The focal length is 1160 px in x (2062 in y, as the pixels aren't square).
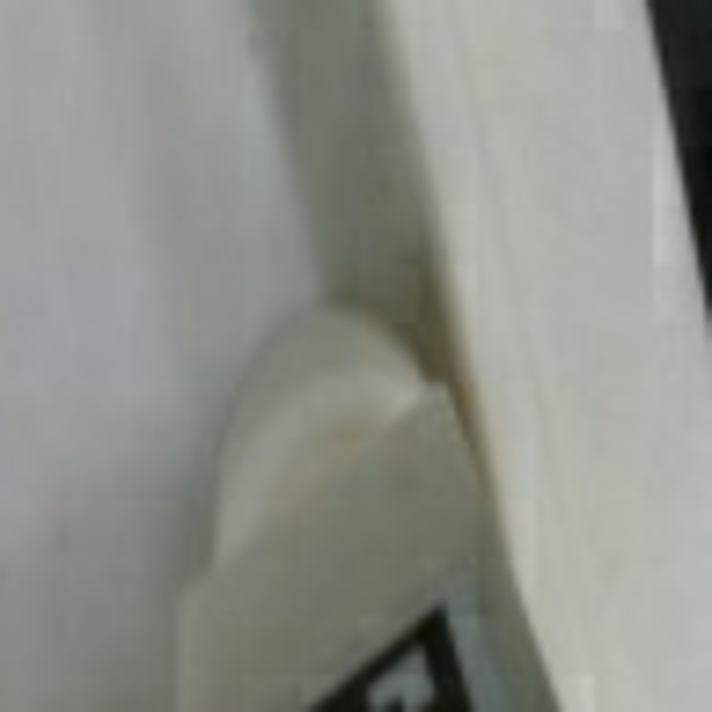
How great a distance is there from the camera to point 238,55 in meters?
0.15

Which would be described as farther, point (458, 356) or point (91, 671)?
point (91, 671)

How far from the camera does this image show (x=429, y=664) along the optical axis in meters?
0.10

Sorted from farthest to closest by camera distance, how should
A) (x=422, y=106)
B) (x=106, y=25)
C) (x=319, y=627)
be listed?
(x=106, y=25)
(x=422, y=106)
(x=319, y=627)

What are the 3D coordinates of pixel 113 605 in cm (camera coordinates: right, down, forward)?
(-3.3, 1.9, 15.8)

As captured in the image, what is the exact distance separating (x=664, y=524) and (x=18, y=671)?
0.281ft

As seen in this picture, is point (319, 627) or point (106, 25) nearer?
point (319, 627)

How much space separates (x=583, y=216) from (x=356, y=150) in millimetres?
35

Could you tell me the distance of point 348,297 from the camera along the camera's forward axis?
0.16m

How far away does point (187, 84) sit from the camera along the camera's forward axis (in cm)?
15.2

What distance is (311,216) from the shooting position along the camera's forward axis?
0.508 feet

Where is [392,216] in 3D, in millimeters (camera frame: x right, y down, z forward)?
(5, -11, 156)

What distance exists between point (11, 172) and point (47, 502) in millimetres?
25

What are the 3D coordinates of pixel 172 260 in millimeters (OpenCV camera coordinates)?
(-24, -7, 154)

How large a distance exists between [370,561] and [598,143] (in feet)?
0.14

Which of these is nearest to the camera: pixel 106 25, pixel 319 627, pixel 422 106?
pixel 319 627

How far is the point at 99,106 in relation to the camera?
0.495 feet

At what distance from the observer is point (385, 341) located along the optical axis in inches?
5.83

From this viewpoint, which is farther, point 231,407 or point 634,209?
point 231,407

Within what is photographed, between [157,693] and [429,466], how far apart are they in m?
0.06

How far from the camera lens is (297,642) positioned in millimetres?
106

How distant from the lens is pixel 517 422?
0.437 ft
